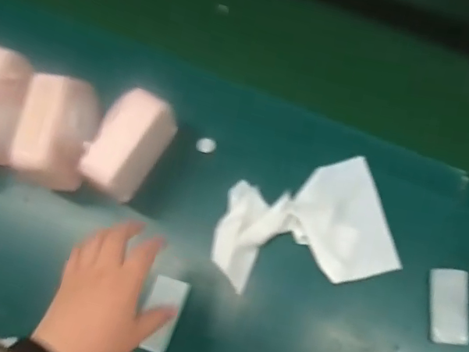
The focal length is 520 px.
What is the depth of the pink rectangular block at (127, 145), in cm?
65.3
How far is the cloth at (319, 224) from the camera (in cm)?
66.4
